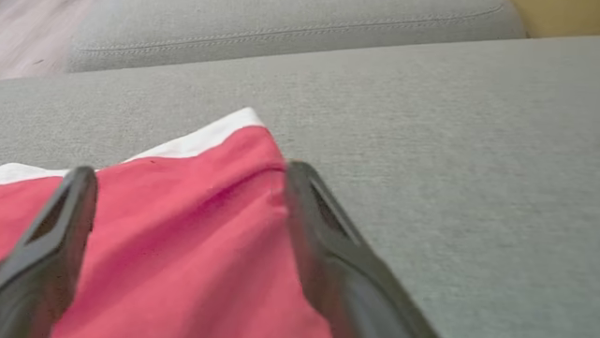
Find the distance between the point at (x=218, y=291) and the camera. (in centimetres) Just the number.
14.6
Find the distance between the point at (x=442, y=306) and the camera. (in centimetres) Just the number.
18.3
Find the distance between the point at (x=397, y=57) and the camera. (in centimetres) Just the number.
36.7
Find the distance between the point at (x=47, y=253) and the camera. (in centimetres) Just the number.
7.6
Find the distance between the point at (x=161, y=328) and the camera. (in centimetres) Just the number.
13.7
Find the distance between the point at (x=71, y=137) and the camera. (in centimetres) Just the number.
26.8
